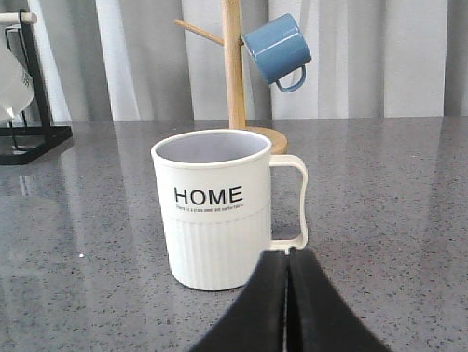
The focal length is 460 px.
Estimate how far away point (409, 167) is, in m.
0.54
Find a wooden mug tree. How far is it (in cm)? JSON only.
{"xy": [230, 42], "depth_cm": 56.5}
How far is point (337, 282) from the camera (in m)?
0.33
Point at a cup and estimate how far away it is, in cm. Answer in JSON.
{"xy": [276, 47], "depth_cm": 55.0}
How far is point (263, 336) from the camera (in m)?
0.07
